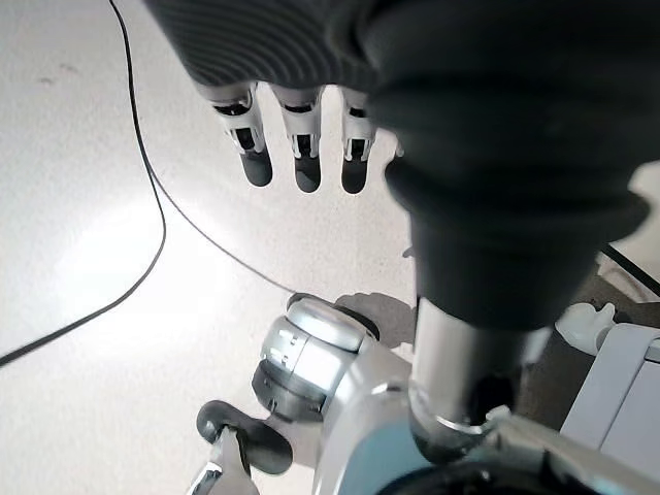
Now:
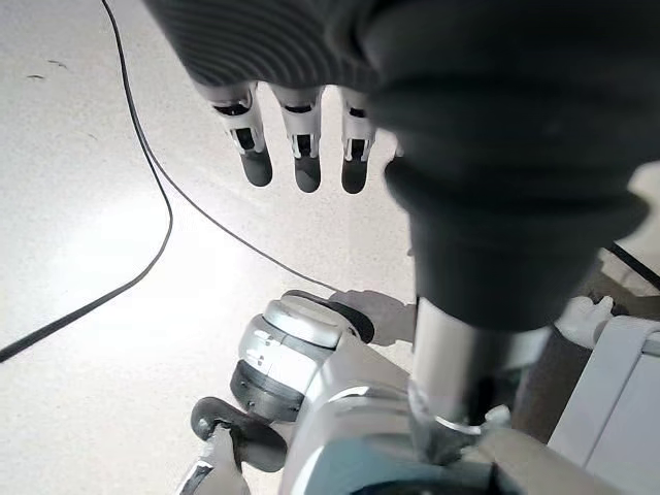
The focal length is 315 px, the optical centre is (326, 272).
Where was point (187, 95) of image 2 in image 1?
[196, 100]
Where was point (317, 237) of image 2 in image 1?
[323, 242]
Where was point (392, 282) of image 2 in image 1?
[399, 285]
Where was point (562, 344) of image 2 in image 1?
[565, 350]
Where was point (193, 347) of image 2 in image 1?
[200, 350]
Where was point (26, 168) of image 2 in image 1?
[35, 170]
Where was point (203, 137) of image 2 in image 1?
[212, 142]
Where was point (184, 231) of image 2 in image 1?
[192, 234]
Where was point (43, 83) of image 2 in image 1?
[53, 86]
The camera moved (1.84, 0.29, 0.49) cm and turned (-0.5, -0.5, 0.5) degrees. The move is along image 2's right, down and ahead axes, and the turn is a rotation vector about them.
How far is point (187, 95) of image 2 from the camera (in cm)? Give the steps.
Match in image 1: (196, 100)
Lens distortion: small
With the camera's turn undone = (196, 100) rotated by (0.5, 0.5, -0.5) degrees = (197, 98)
Shift in x = 197 - 187 = 10 px
Pixels from centre = 197 - 326 = -129 px
Depth = (focal length * move right - pixels from centre * move ahead) / shift = (315 * 1.84 - (-129) * 0.49) / 10 = (579.6 - (-63.21)) / 10 = 642.81 / 10 = 64.3 cm
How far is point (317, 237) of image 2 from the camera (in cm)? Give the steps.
Match in image 1: (323, 242)
Lens distortion: small
With the camera's turn undone = (323, 242) rotated by (0.5, 0.5, -0.5) degrees = (325, 239)
Shift in x = 325 - 317 = 8 px, too small to triangulate
Depth: about 64.8 cm
